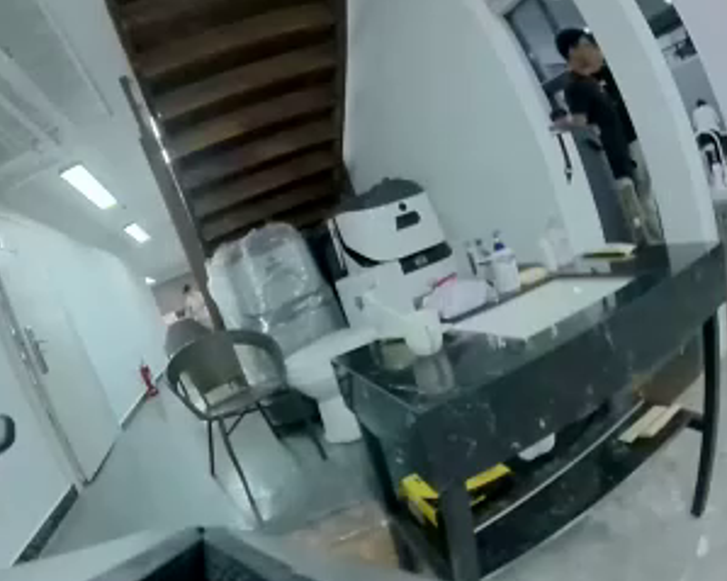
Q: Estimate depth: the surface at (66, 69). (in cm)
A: 153.6 cm.
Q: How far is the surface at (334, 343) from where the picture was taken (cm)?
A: 166.7 cm.
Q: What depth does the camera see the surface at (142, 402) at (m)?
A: 3.319 m.
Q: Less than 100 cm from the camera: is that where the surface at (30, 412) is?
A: No.
